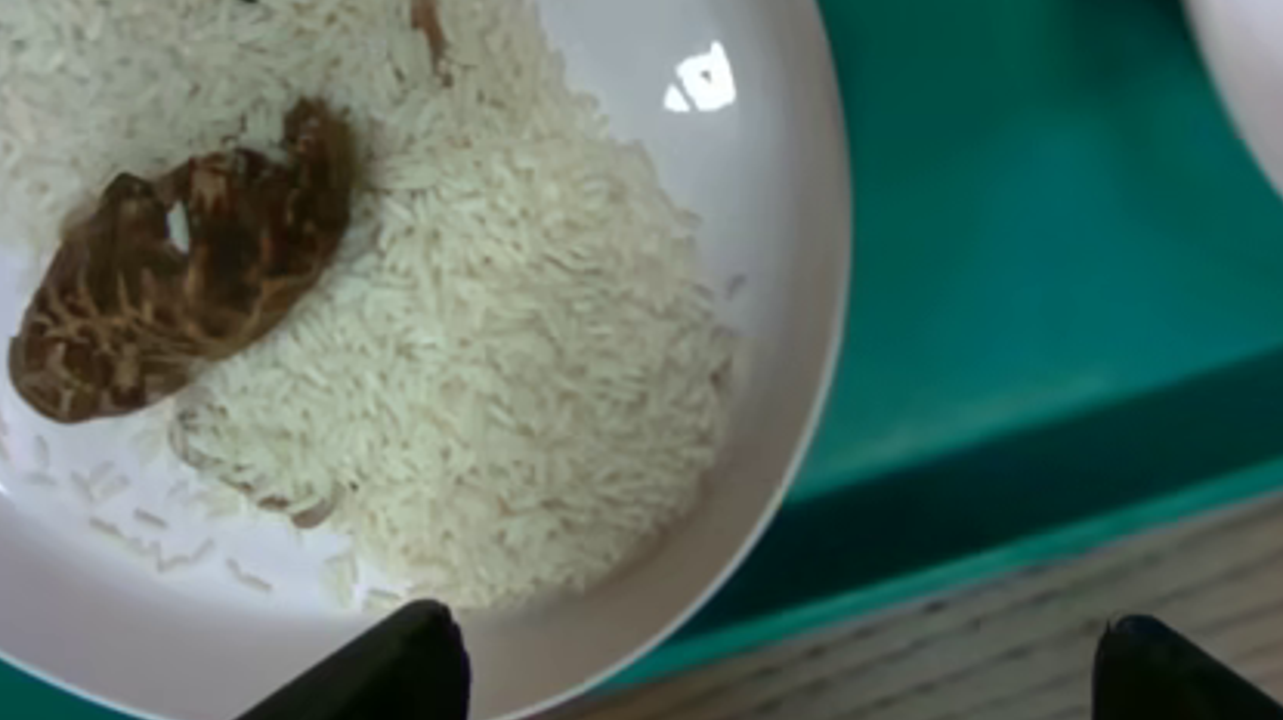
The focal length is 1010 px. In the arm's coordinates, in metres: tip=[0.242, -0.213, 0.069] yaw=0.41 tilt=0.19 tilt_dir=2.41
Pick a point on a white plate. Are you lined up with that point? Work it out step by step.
White plate: at (690, 32)
Where the gripper would land: (812, 426)
Offset right in the picture ≈ -0.019 m
Offset up in the picture ≈ 0.056 m
Picture right, in the arm's axes = (cos(yaw), sin(yaw)) = (cos(0.41), sin(0.41)) = (0.917, 0.399)
Picture up, in the arm's axes = (-sin(yaw), cos(yaw)) = (-0.399, 0.917)
Move = offset right × picture right + offset up × picture up = -0.019 × (0.917, 0.399) + 0.056 × (-0.399, 0.917) = (-0.040, 0.044) m
Target = tip + move = (0.242, -0.213) + (-0.040, 0.044) = (0.202, -0.169) m
Length of the move = √((-0.040)² + 0.044²) = 0.059 m
Lined up (within 0.02 m)? 0.059 ≥ 0.02, so no
